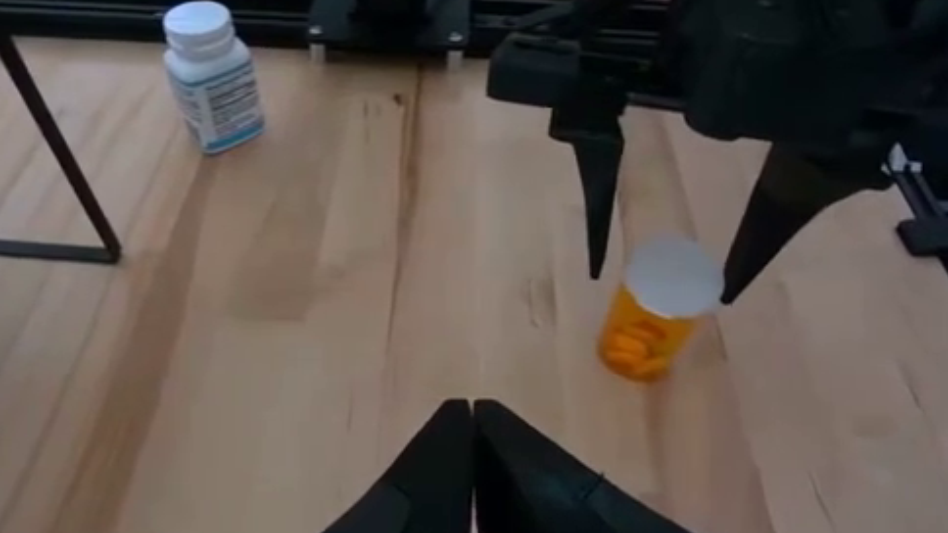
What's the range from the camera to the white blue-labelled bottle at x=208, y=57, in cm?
38.2 cm

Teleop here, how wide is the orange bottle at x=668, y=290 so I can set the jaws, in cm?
3.6 cm

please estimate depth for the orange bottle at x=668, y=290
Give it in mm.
283 mm

